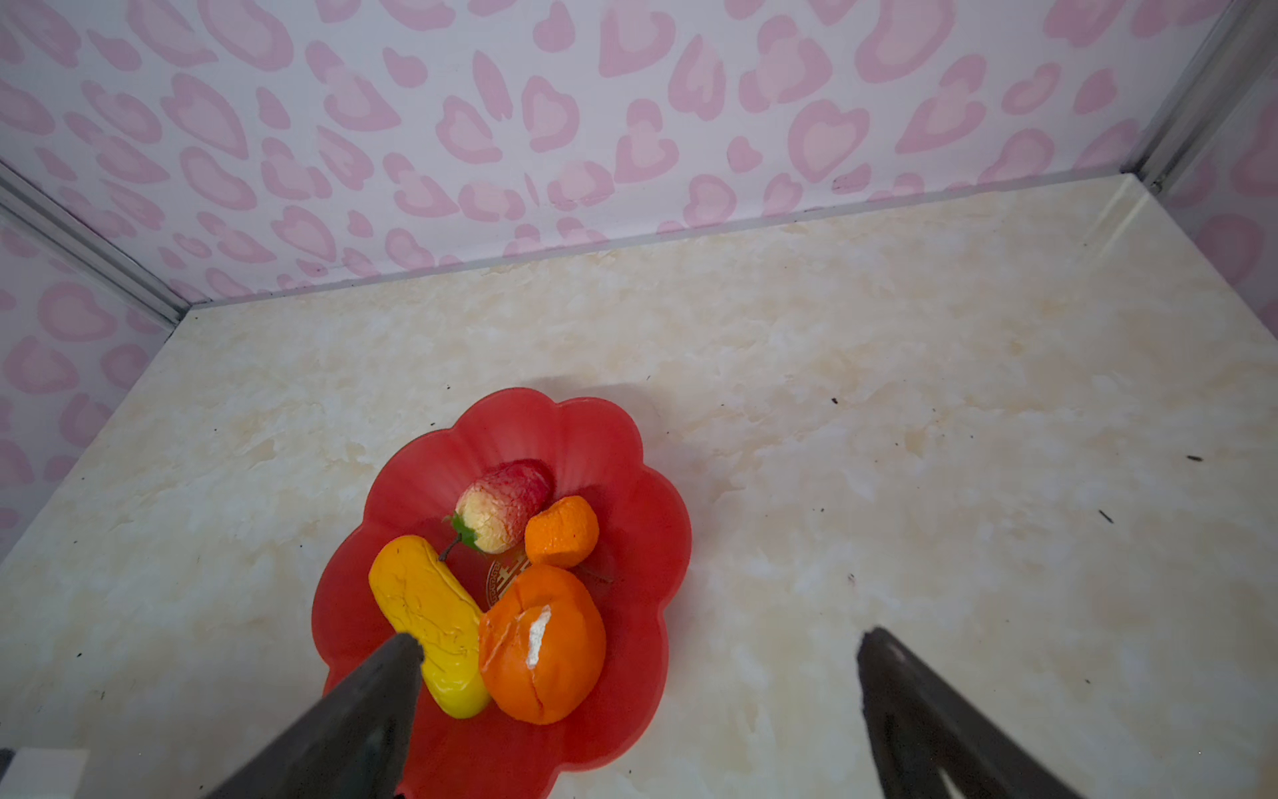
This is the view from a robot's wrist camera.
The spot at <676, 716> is 0 mm above the work surface.
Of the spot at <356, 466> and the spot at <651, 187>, the spot at <356, 466> is lower.
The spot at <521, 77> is 157 mm above the work surface.
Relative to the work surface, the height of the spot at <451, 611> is 42 mm.
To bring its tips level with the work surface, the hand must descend 217 mm.
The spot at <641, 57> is 151 mm above the work surface.
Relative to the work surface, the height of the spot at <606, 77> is 143 mm.
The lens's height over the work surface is 321 mm.
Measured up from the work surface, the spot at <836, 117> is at 72 mm.
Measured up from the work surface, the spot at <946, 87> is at 81 mm.
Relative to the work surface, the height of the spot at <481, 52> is 181 mm.
